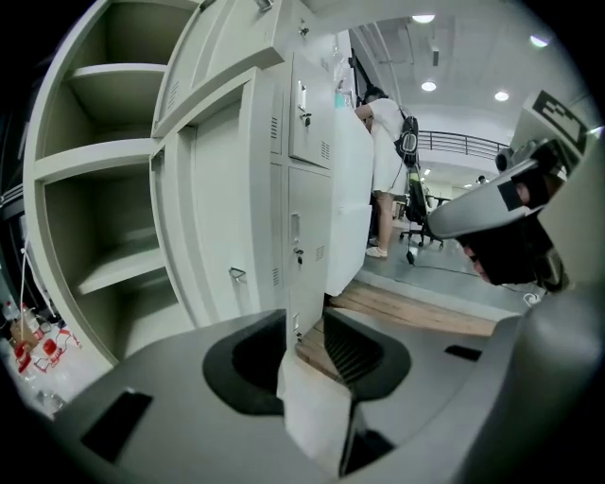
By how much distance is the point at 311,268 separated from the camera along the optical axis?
2.078 ft

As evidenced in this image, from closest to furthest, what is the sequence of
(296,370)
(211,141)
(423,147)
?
(211,141) → (296,370) → (423,147)

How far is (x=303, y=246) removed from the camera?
1.808 ft

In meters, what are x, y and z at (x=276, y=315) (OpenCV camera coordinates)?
(-0.020, 0.055, 0.097)

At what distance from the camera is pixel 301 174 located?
17.85 inches

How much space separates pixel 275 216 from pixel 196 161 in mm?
245

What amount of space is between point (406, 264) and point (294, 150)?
1308mm

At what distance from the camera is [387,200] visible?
3.555 feet

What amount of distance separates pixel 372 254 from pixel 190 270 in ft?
4.538

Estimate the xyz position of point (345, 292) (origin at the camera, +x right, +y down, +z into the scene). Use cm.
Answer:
(29.0, 35.9, 94.6)

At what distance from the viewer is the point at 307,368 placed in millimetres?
581

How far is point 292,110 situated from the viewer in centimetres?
34.6

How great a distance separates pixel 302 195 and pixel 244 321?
1.488 feet

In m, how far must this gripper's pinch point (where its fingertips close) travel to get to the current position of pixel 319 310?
0.791

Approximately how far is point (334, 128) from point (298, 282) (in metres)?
0.709

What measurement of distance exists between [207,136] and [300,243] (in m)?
0.422

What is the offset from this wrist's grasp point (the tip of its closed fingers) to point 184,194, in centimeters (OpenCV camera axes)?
(-23.3, -14.3, 10.6)

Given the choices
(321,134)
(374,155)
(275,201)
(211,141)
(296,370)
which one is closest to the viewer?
(211,141)

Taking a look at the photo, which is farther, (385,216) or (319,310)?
(385,216)

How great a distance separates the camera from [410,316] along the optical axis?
69.1 centimetres

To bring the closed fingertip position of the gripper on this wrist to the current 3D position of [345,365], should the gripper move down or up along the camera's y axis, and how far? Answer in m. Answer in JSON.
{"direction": "down", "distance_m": 0.031}

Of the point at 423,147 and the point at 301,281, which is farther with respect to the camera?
the point at 423,147

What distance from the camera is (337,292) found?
79.1 cm

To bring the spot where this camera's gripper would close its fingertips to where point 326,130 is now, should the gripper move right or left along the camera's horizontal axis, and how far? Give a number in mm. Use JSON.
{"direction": "right", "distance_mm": 85}

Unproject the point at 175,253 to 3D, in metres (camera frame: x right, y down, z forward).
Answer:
(-0.250, 0.024, 0.221)

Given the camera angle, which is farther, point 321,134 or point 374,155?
point 374,155

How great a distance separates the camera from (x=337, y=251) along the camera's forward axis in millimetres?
717
